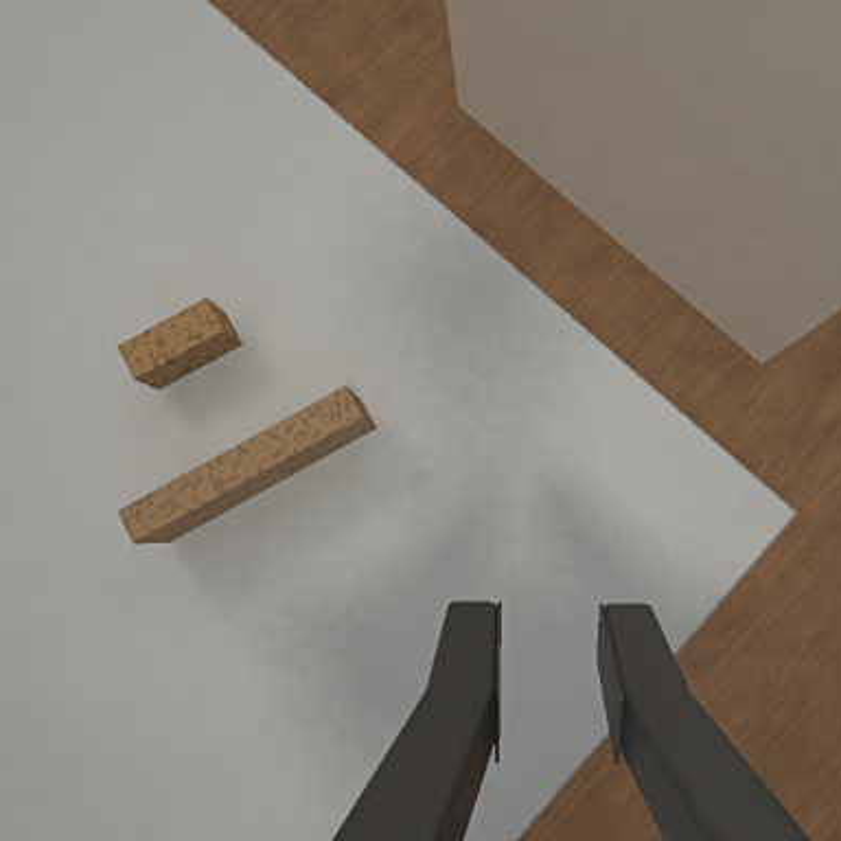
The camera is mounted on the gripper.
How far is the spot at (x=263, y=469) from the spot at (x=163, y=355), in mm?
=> 82 mm
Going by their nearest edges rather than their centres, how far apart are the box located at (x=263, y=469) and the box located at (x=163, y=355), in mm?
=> 58 mm
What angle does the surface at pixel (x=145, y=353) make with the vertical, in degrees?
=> 90°
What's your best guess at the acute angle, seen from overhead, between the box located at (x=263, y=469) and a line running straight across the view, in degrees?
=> 29°
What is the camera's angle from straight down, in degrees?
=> 10°
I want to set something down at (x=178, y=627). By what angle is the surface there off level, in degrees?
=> 0°
